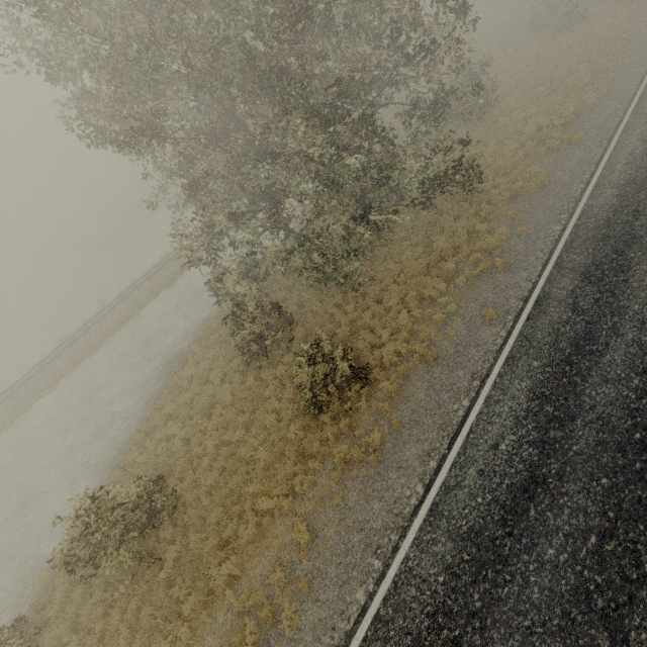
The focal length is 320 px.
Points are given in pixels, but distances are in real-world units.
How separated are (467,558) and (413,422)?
3764mm

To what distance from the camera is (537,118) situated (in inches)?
761

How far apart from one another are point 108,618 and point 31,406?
69.6 feet

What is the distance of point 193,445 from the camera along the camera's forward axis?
13852 millimetres

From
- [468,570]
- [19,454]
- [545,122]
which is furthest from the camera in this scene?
[19,454]

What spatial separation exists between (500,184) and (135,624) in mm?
23669

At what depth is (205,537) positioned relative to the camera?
36.3 feet

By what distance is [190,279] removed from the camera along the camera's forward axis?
28406 millimetres

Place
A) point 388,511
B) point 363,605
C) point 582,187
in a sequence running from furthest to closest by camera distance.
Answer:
point 582,187 → point 388,511 → point 363,605

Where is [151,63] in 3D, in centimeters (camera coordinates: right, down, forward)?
(-477, -721, 896)

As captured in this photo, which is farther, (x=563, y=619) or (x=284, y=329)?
(x=284, y=329)

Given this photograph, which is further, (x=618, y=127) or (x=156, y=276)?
(x=156, y=276)

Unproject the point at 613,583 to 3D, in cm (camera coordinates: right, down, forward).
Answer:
(560, 503, 625)

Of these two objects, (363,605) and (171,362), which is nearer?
(363,605)

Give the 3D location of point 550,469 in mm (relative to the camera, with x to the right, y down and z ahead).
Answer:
(5530, 3560, 7883)

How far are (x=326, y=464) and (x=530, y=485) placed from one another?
19.1 feet

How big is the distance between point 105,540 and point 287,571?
5746mm

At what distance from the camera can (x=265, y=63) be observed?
10.4 metres

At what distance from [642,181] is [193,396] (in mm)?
21360

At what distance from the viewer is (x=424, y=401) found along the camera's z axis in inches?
425

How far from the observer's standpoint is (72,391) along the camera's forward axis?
23828 millimetres

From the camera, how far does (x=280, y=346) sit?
15.9 m
